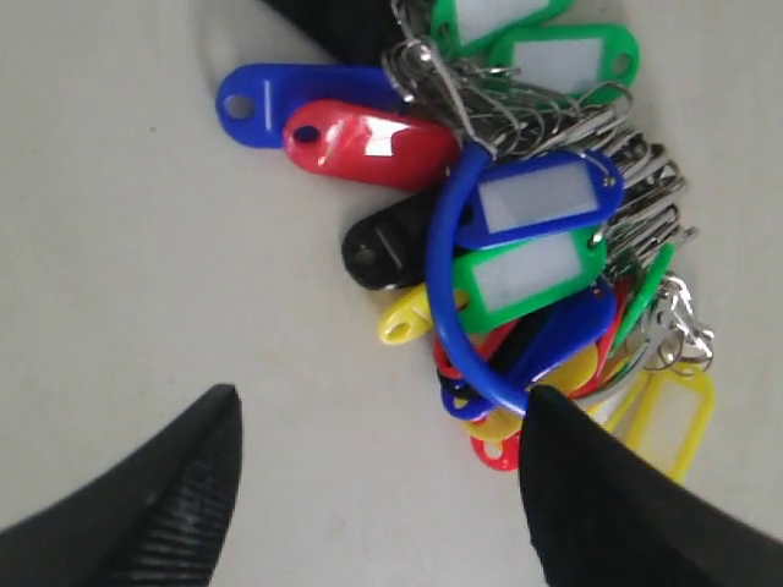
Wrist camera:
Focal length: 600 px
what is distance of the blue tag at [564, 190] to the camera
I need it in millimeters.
about 159 mm
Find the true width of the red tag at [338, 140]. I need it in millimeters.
about 20 mm
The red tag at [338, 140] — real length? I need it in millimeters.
about 45 mm
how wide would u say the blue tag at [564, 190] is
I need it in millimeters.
about 20 mm
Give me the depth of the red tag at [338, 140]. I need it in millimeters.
about 153 mm
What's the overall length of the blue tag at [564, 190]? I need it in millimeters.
about 43 mm
